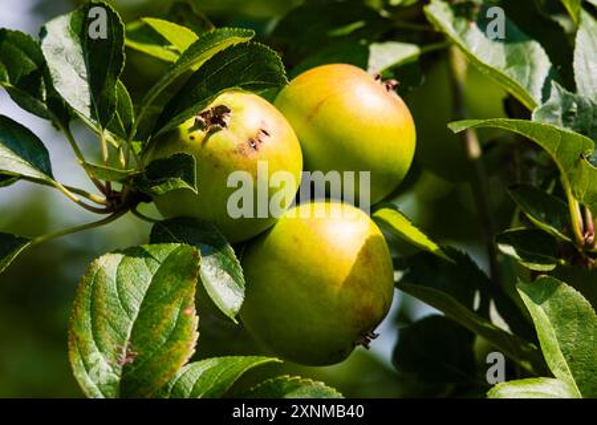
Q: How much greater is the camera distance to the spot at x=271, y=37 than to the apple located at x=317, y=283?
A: Something like 22.4 centimetres.
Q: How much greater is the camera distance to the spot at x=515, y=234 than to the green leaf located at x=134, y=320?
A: Something like 9.3 centimetres.
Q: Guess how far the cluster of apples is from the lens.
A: About 59.7 centimetres.
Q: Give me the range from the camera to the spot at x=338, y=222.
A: Approximately 60.6 centimetres.
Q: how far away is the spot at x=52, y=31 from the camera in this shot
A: I'd estimate 61.2 centimetres.
